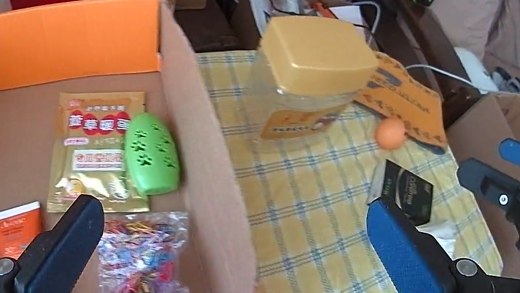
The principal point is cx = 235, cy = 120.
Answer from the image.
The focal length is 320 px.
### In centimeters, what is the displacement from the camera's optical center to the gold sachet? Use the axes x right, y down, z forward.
[-11.9, 3.8, 26.7]

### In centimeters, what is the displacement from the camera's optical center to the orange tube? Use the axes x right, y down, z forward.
[-17.4, 9.8, 19.8]

